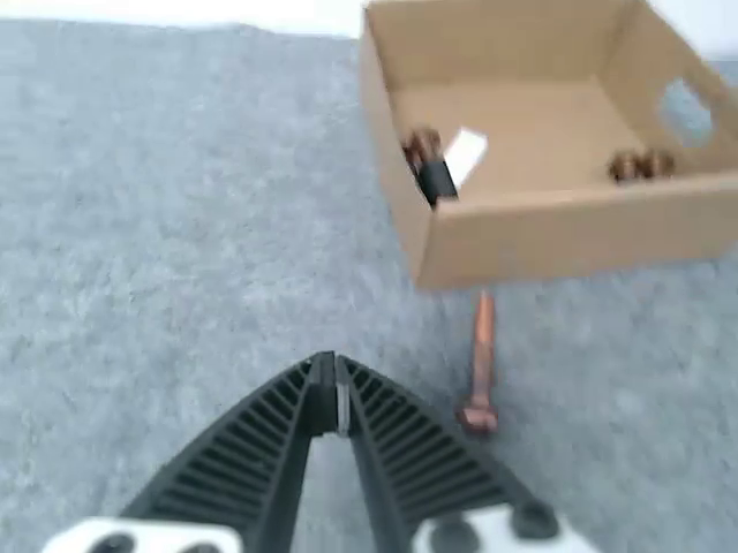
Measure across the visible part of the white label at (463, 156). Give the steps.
Physical size ≈ 2.2 cm
Opposite edges: (449, 146), (475, 165)
Apparent size = √((475 - 449)² + (165 - 146)²) = 32 px
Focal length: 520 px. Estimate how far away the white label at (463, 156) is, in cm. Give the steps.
Distance = focal length × physical size / apparent size = 520 × 2.2 / 32 = 35.8 cm
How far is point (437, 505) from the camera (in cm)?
8.2
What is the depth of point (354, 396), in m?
0.113
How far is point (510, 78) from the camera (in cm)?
39.0
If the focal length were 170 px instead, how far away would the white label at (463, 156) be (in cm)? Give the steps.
Distance = focal length × physical size / apparent size = 170 × 2.2 / 32 = 11.7 cm
